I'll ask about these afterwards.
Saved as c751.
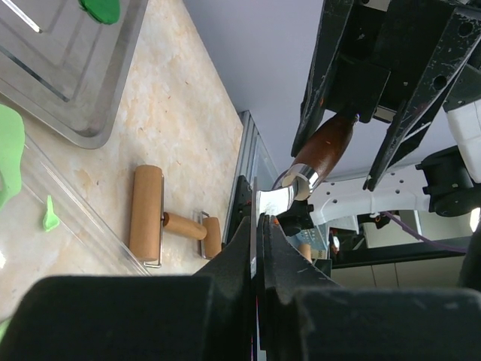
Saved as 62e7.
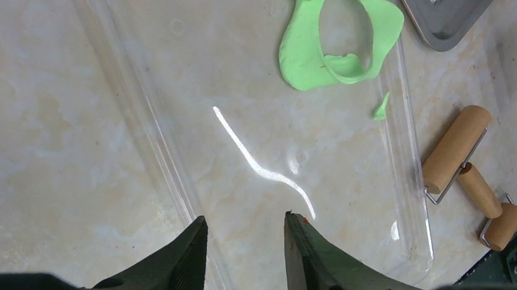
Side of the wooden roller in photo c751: left.
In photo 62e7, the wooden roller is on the right.
